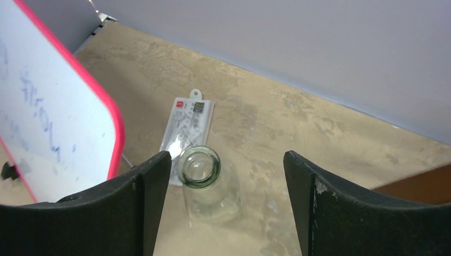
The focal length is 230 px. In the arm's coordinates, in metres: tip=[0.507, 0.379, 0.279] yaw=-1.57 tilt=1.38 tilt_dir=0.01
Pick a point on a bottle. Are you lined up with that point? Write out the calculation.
Bottle: at (210, 182)
Going straight down, the gripper lands at: (231, 215)
Offset right in the image ≈ -0.011 m
Offset up in the image ≈ -0.015 m, ignoring height (the point only appears above the landing spot because of the viewpoint)
Image right, in the arm's axes = (cos(yaw), sin(yaw)) = (cos(-1.57), sin(-1.57)) = (0.001, -1.000)
Image up, in the arm's axes = (-sin(yaw), cos(yaw)) = (1.000, 0.001)
Move = offset right × image right + offset up × image up = -0.011 × (0.001, -1.000) + (-0.015) × (1.000, 0.001) = (-0.015, 0.011) m
New position = tip + move = (0.507, 0.379) + (-0.015, 0.011) = (0.492, 0.390) m
Distance to move = √((-0.015)² + 0.011²) = 0.019 m
Lined up (within 0.02 m)? 0.019 < 0.02, so yes
